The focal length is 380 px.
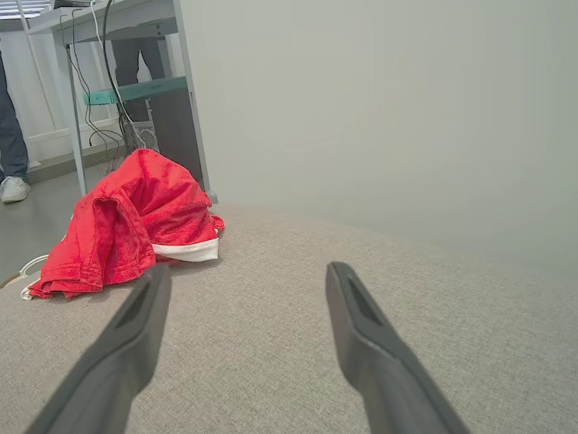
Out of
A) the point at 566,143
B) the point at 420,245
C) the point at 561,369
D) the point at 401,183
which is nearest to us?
the point at 561,369

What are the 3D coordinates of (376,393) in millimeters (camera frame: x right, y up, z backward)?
(16, -33, -72)

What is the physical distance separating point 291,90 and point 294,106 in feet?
0.104

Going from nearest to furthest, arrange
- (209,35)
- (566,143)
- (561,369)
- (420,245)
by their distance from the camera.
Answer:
1. (561,369)
2. (420,245)
3. (566,143)
4. (209,35)

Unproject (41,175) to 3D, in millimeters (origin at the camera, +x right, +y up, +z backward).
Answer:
(-1568, 267, -2281)

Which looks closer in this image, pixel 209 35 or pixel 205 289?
pixel 205 289

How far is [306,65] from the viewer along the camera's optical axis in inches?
29.52

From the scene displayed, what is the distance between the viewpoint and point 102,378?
6.6 cm

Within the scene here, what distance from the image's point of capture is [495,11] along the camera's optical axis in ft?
1.815

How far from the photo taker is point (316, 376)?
0.825 ft

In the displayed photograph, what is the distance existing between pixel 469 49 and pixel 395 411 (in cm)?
63.1

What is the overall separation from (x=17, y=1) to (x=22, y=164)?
1.000m

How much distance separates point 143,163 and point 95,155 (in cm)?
246.3

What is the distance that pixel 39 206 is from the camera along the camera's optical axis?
1888mm

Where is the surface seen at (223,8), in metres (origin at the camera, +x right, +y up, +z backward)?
(-0.140, 0.436, -0.818)

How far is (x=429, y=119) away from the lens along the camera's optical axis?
0.652 meters

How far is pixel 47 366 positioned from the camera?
28.2cm

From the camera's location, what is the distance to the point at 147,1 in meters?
1.044

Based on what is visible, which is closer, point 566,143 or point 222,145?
point 566,143

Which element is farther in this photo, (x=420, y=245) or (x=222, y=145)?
(x=222, y=145)

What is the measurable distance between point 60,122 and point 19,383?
8.548 ft

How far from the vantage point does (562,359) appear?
259 millimetres

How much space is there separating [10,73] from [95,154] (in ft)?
2.199
